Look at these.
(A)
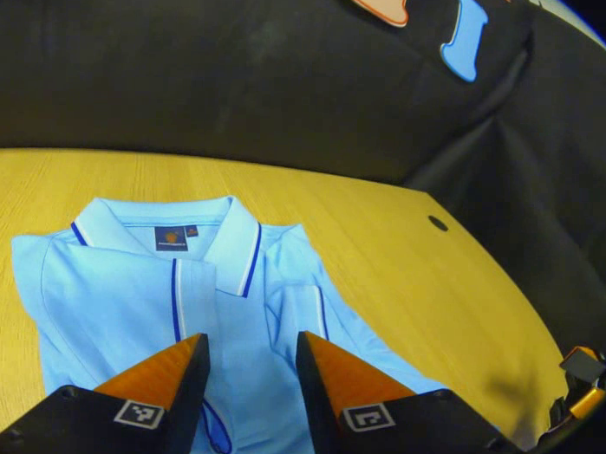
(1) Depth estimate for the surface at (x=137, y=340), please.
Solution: 135 mm
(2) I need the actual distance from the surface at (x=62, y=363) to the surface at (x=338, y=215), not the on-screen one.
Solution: 346 mm
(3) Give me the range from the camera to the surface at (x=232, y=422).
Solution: 117 mm
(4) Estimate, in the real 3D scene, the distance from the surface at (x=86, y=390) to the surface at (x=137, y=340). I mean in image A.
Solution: 90 mm
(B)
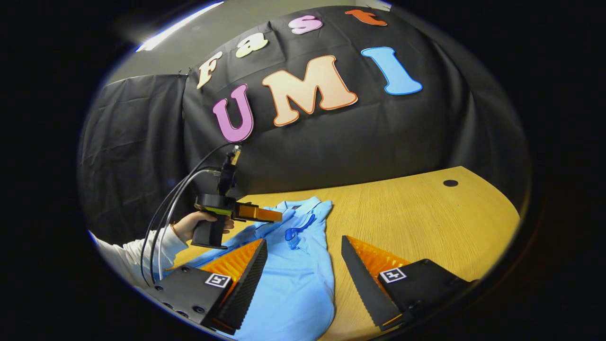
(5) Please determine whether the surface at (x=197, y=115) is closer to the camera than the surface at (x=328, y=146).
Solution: No
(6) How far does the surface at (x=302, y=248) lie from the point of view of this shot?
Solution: 276 mm
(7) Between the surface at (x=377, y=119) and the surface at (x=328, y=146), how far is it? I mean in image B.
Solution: 226 mm
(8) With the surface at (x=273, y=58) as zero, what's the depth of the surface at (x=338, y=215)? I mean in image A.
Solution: 85 mm
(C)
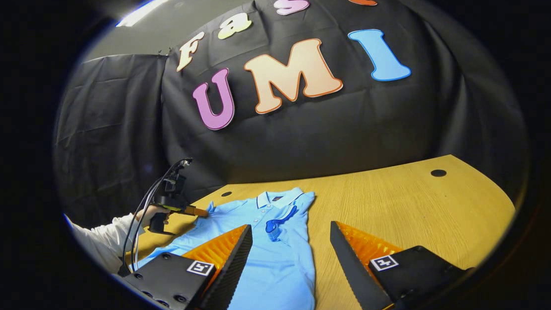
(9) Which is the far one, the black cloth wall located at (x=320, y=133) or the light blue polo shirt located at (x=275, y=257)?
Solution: The black cloth wall
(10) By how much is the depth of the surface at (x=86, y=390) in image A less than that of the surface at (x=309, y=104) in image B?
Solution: 486 mm
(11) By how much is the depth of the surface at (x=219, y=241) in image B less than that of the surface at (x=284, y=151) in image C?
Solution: 407 mm
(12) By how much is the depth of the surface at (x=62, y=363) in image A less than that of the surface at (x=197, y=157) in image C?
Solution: 743 mm
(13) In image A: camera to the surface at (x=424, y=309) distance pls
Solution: 266 mm
